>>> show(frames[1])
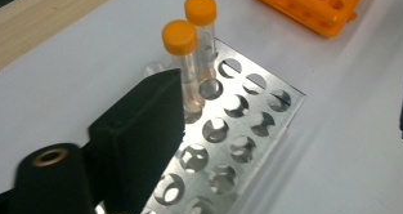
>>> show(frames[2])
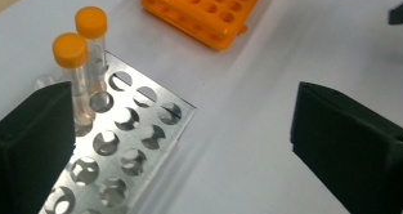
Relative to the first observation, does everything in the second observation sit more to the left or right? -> left
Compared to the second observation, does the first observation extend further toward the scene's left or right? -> left
